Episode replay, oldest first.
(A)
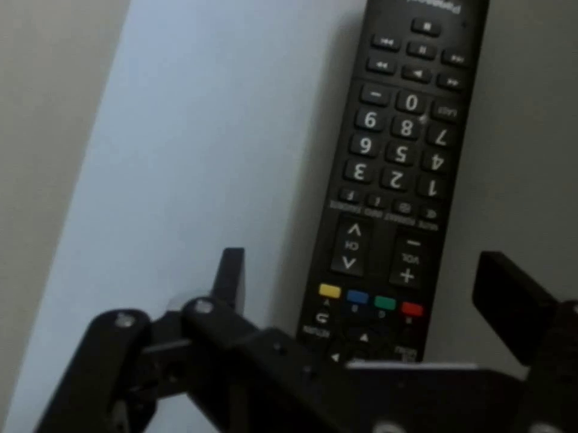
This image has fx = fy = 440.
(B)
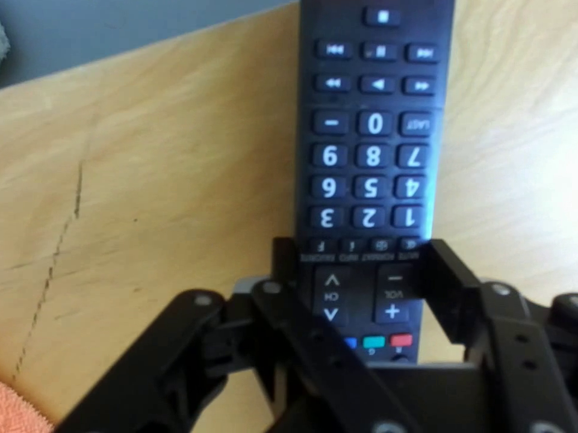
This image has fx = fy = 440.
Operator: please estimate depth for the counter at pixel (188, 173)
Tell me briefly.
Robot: I'd say 17.5cm.
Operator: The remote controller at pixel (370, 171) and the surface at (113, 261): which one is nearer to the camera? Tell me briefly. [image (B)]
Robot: Closer: the remote controller at pixel (370, 171)
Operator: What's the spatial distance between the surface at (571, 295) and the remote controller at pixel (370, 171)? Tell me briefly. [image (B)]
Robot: About 6.7cm apart.
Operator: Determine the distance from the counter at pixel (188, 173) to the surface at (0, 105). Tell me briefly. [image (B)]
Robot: It's about 7.5cm.
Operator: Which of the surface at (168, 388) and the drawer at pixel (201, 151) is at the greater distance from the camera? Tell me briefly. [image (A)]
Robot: The drawer at pixel (201, 151) is the more distant one.
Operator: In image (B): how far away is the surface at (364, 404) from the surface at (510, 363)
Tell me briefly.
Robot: I get 3.4cm.
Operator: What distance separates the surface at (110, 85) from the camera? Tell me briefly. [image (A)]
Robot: Around 19.4cm.
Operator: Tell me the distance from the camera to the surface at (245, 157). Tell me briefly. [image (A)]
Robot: The depth is 19.7cm.
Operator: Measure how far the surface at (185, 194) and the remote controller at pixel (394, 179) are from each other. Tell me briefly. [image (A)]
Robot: About 8.9cm apart.
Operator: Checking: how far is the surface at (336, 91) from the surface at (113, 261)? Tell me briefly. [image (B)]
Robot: Looks like 11.4cm.
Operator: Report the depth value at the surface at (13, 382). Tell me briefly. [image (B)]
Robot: It's 19.3cm away.
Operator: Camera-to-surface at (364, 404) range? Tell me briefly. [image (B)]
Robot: Looks like 7.4cm.
